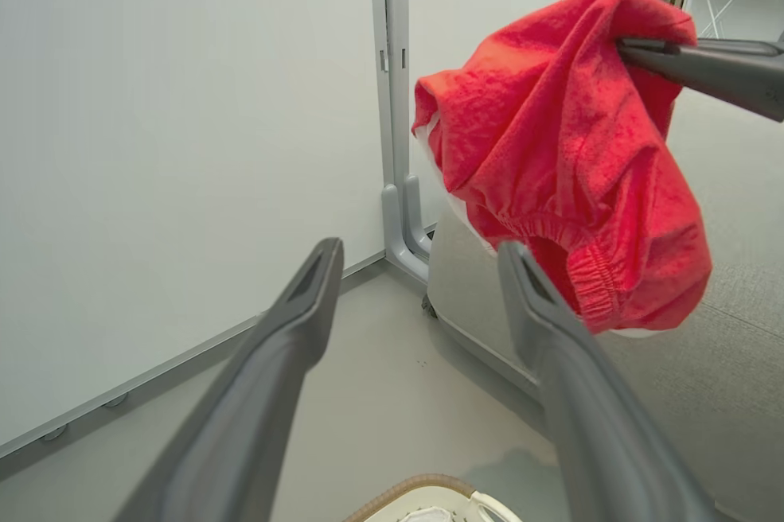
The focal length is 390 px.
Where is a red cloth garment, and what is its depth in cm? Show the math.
Position in the image: (545, 141)
Edge pixels: (440, 169), (669, 153)
Span in pixels = sqrt((669 - 440)**2 + (169 - 153)**2) = 230 px
True span ~ 10.8 cm
Distance = focal length * true span / span in pixels = 390 * 10.8 / 230 = 18.3 cm
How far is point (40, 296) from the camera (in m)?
0.475
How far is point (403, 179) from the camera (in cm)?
85.1
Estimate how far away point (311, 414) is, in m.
0.625
